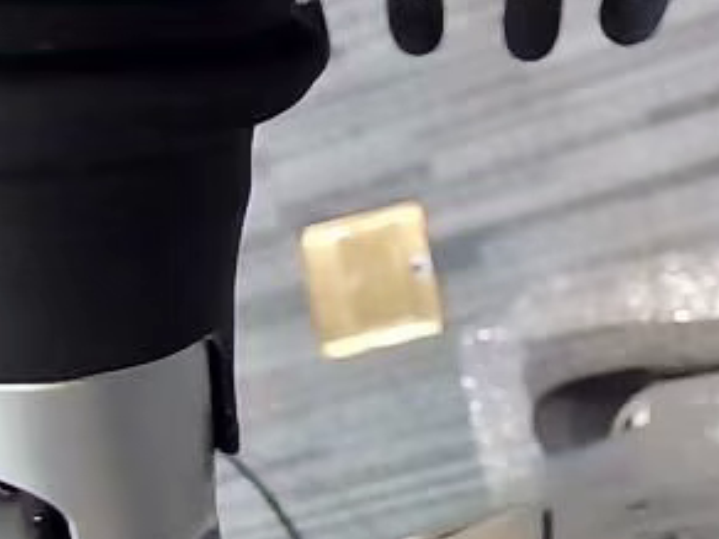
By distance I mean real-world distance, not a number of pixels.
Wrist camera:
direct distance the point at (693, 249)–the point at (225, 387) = 51.6 cm
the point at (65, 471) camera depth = 6.6 cm
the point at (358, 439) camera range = 61.4 cm
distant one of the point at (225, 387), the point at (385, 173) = the point at (385, 173)
